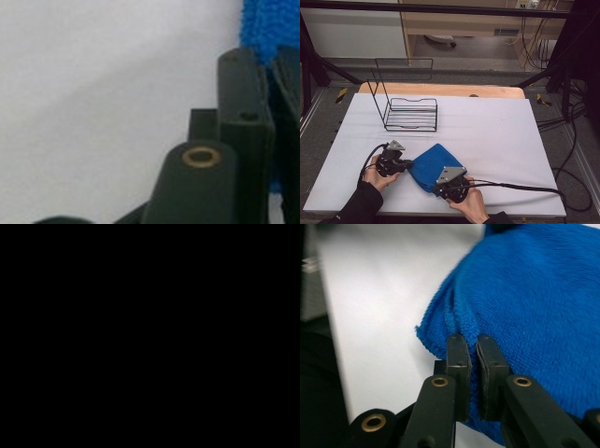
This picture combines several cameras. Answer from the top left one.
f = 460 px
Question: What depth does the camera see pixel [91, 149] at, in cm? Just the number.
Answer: 12.0

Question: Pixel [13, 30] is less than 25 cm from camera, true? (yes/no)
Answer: yes

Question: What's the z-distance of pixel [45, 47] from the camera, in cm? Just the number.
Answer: 12.6

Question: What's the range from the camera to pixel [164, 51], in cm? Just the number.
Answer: 12.7

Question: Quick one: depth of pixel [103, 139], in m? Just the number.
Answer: 0.121

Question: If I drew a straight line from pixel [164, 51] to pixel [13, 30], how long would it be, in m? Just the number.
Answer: 0.041

